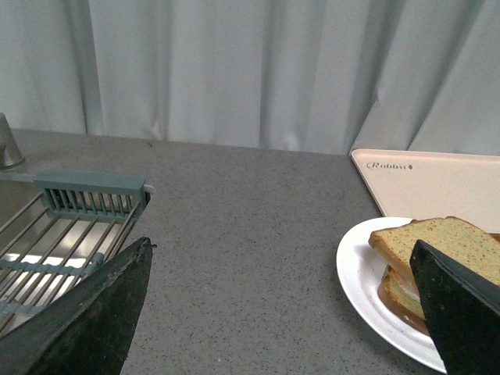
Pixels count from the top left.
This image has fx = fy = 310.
**Question:** Is the plate at (360,265) on the left or right of the gripper as seen in the photo?
A. right
B. left
**Answer:** A

**Question:** Looking at the wrist camera feed, what's the up/down separation between the plate at (360,265) and the gripper's pointing line?
A. 21.0 cm down
B. 21.0 cm up
**Answer:** A

